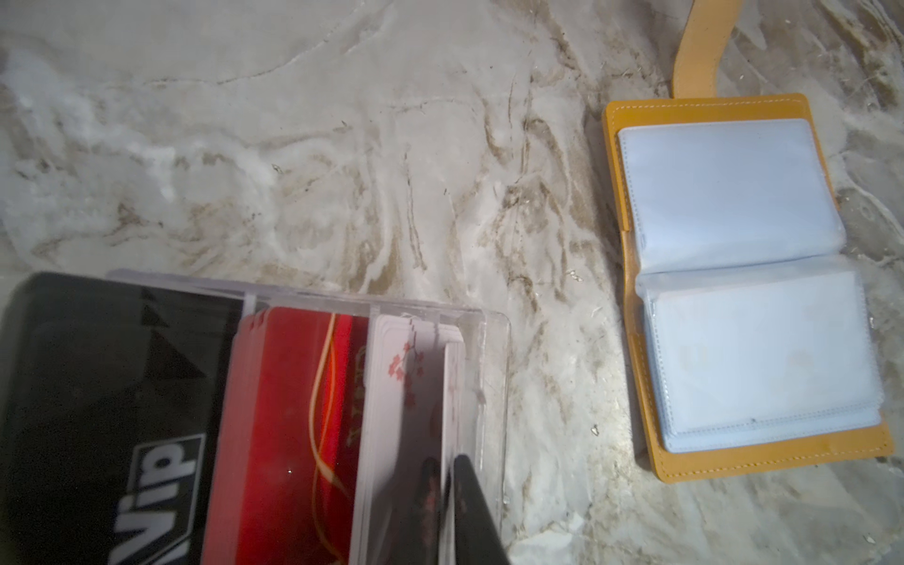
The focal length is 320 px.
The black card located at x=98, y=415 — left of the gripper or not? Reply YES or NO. YES.
